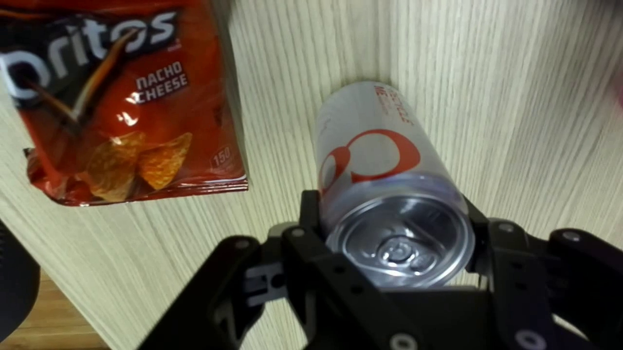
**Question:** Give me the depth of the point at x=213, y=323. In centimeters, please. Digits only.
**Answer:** 8.5

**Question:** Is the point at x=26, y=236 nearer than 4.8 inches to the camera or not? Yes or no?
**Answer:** no

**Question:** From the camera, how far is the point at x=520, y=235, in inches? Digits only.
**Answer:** 4.8

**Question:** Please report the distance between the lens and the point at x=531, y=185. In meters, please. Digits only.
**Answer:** 0.247

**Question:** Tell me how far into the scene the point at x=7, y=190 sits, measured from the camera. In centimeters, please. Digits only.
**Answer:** 24.0

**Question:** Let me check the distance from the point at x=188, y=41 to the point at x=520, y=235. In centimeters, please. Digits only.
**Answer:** 14.7

